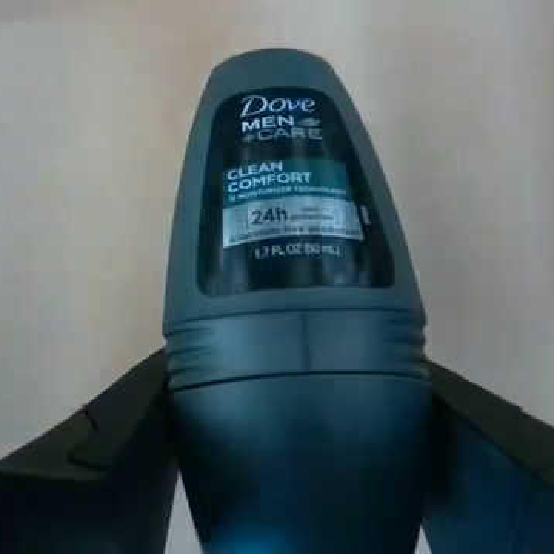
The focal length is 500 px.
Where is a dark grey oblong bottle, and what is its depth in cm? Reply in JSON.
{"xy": [294, 322], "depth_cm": 7.4}
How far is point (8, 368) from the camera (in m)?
0.15
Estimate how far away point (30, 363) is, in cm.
14.6
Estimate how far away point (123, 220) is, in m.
0.15
